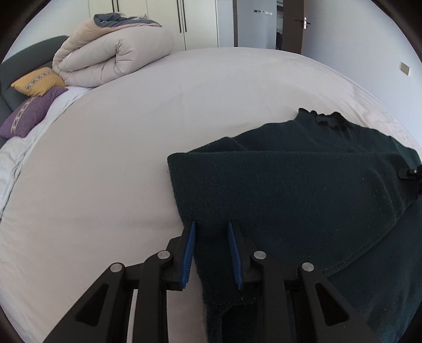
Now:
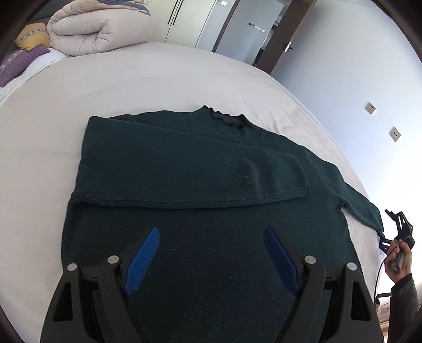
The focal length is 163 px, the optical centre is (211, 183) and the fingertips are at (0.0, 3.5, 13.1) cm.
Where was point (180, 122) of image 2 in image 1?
[295, 138]
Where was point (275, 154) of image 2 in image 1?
[385, 156]
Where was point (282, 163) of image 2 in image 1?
[392, 167]
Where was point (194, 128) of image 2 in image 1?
[312, 143]
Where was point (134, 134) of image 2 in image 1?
[260, 170]
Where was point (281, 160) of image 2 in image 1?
[391, 163]
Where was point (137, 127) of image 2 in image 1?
[258, 160]
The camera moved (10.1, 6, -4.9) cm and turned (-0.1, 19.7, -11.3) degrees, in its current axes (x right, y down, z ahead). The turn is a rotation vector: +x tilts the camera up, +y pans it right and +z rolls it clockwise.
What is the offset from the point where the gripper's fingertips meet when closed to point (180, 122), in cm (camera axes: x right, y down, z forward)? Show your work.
Match in image 1: (295, 138)
Lens distortion: too large to triangulate
Estimated depth ~ 25.8 cm
Right of the camera ~ -5.3 cm
Down from the camera ~ -10.3 cm
From the fingertips = (right, down, depth) - fingertips = (-5.3, -10.3, 25.8) - (0.0, 3.5, 13.1) = (-5.3, -13.8, 12.7) cm
Between the fingers? no
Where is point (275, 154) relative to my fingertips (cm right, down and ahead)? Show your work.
Match in image 1: (385, 156)
Lens distortion: too large to triangulate
Estimated depth ~ 27.4 cm
Right of the camera ~ 11.6 cm
Down from the camera ~ -5.3 cm
From the fingertips = (right, down, depth) - fingertips = (11.6, -5.3, 27.4) - (0.0, 3.5, 13.1) = (11.6, -8.8, 14.3) cm
Between the fingers? no
